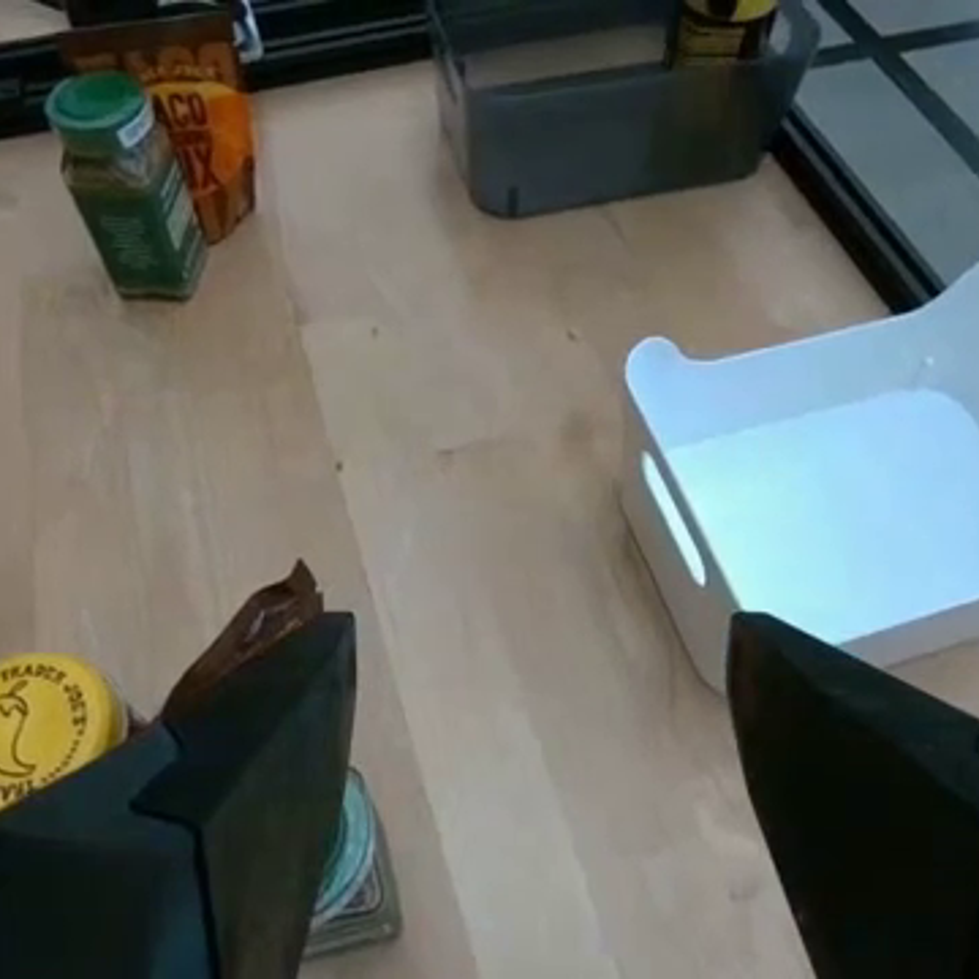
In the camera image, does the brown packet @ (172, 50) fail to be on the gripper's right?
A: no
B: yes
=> B
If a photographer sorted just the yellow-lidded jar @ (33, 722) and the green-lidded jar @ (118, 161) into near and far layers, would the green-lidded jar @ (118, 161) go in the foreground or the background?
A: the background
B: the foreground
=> A
